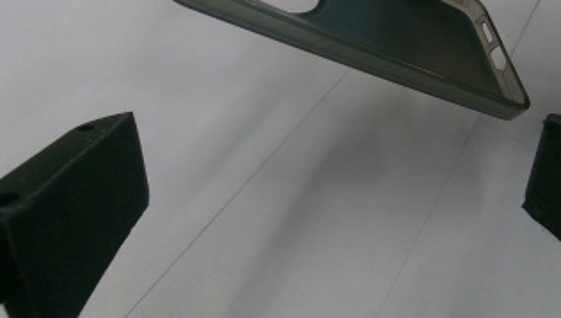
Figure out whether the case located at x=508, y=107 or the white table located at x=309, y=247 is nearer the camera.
The case.
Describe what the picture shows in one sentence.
A translucent grey phone case is at the top of the view, above a pale surface with thin lines, with dark gripper fingers at the left and right edges.
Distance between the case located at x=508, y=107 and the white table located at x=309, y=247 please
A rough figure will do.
11 cm.
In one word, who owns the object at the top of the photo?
Unknown
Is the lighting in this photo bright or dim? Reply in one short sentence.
The lighting is rather dim.
